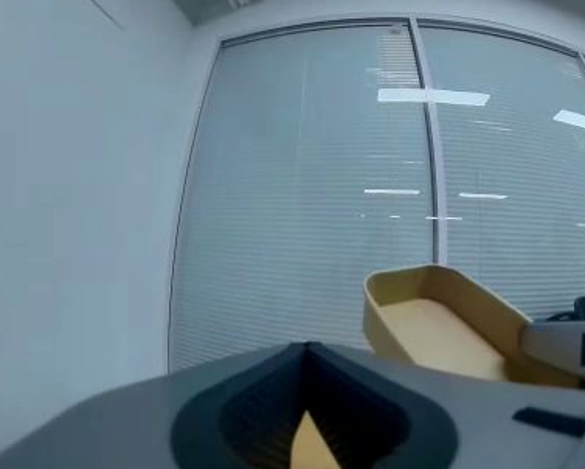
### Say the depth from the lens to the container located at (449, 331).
16.7cm.

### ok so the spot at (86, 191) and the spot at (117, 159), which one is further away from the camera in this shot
The spot at (117, 159).

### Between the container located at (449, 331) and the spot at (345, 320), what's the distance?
56.1cm.

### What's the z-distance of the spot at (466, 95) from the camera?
68.6cm.

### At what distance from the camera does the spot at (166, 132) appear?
92.4cm.

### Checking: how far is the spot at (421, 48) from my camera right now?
74.1cm.

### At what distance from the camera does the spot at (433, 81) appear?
72.1cm.

